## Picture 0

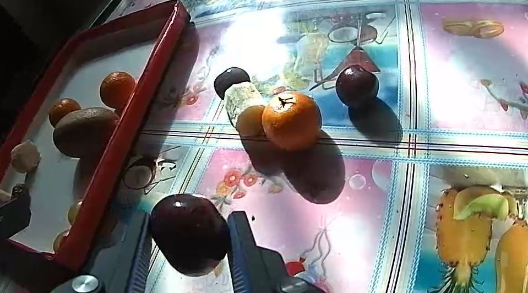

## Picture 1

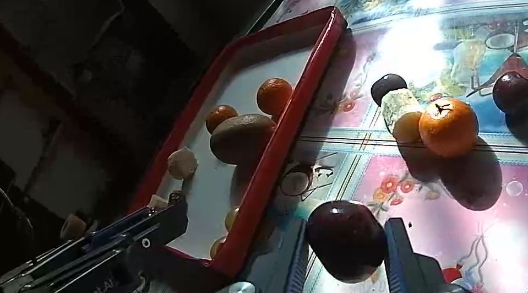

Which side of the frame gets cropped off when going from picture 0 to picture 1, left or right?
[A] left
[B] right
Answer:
[B] right
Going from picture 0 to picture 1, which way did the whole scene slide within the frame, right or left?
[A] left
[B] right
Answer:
[B] right
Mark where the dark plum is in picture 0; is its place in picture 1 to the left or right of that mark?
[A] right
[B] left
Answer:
[A] right
